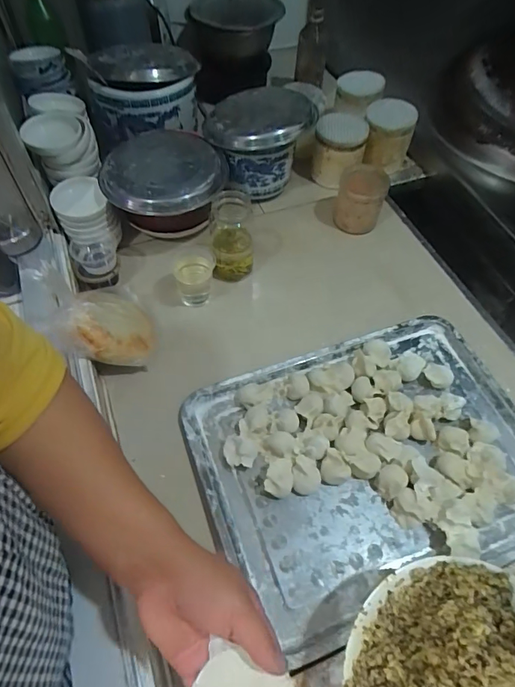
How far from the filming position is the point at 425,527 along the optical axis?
0.521m

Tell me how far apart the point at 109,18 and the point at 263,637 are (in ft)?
3.225

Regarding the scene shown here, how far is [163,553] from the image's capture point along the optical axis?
12.58 inches

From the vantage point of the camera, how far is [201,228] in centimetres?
75.3

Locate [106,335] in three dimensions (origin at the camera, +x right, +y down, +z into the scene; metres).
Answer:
(-0.197, -0.011, 0.567)

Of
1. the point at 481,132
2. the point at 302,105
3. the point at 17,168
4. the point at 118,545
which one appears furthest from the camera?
the point at 481,132

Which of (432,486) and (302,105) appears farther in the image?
(302,105)

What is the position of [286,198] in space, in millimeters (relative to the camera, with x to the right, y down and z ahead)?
(56, -278, 834)

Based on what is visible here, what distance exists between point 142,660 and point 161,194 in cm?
57.5

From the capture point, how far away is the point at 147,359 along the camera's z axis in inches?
23.89

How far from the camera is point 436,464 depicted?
0.567m

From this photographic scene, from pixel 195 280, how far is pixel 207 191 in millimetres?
139

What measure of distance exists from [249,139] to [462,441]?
55.5 cm

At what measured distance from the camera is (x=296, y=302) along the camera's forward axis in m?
0.753

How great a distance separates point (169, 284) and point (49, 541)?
43.2 cm

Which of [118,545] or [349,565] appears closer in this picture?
[118,545]

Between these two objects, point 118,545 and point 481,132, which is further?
point 481,132

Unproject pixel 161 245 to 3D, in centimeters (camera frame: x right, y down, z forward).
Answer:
(-17.0, -17.4, 77.1)

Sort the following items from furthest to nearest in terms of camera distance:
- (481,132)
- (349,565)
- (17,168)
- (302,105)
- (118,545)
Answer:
(481,132), (302,105), (17,168), (349,565), (118,545)

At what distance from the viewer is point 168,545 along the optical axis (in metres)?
0.324

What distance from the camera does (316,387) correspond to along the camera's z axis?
61.1cm

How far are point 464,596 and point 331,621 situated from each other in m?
0.162

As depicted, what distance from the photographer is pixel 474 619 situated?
0.340m
